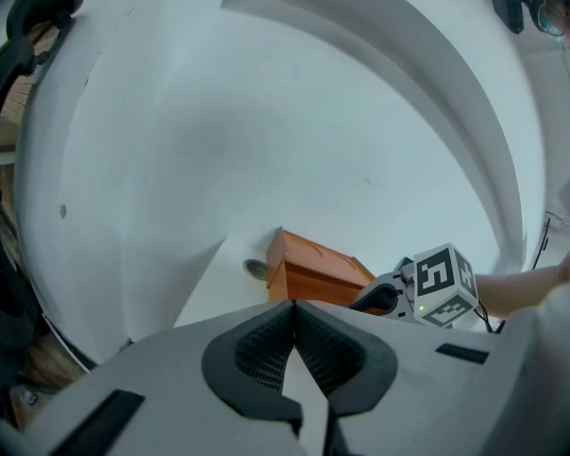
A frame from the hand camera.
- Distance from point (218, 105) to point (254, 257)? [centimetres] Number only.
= 40.4
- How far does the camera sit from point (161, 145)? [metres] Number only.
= 0.335
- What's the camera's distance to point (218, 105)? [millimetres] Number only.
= 324
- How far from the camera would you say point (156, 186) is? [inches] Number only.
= 14.4
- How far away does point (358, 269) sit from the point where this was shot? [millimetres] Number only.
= 434
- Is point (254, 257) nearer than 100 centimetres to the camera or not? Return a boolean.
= True
